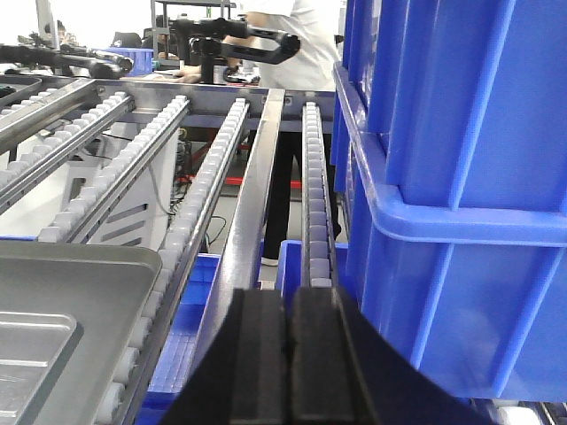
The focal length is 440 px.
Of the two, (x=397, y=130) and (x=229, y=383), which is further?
(x=397, y=130)

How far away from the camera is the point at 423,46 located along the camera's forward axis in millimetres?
227

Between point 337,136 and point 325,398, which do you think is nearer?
point 325,398

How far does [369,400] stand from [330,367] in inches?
0.58

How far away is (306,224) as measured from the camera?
1.973 ft

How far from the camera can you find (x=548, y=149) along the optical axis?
0.23m

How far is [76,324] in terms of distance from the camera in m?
0.37

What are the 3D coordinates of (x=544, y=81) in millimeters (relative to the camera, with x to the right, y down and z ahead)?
(127, -56, 215)

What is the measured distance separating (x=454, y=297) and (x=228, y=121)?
2.878ft

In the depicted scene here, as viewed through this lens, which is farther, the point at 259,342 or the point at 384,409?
the point at 259,342

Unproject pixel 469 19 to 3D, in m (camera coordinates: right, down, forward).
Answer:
(0.086, -0.082, 0.204)

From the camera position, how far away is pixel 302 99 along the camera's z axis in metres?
1.26

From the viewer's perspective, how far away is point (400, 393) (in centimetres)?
7.3

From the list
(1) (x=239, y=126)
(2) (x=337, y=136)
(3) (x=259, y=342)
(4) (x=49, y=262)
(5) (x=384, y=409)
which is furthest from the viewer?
(1) (x=239, y=126)

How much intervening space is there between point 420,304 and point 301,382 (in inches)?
8.80

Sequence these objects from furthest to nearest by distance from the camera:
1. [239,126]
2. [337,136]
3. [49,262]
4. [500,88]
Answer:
[239,126]
[337,136]
[49,262]
[500,88]

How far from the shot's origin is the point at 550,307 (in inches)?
11.01

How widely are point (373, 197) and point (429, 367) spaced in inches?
5.39

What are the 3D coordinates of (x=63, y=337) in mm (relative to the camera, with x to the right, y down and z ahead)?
(-179, 115, 363)

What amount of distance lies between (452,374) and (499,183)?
0.486 feet

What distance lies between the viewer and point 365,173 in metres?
0.30

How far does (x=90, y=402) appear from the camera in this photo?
0.31 meters

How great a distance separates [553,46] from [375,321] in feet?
0.67
